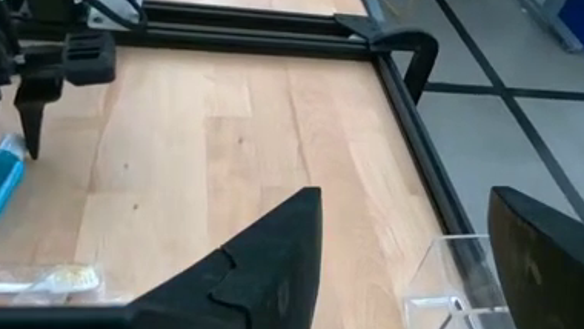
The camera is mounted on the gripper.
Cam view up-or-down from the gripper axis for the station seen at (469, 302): Down.
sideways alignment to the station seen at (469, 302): Right 8.0 cm.
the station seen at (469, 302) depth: 40.3 cm.
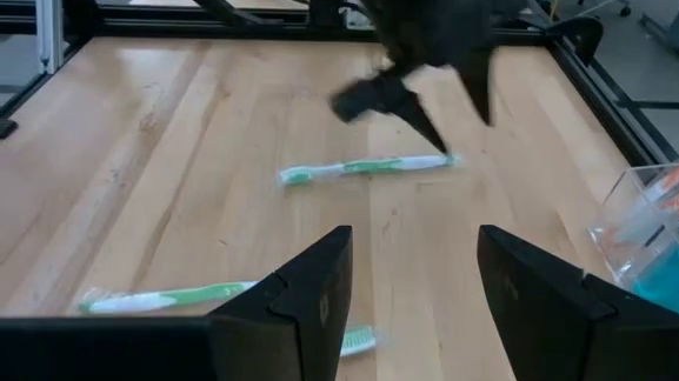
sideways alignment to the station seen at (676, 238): Right 20.1 cm.
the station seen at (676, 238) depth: 26.7 cm.
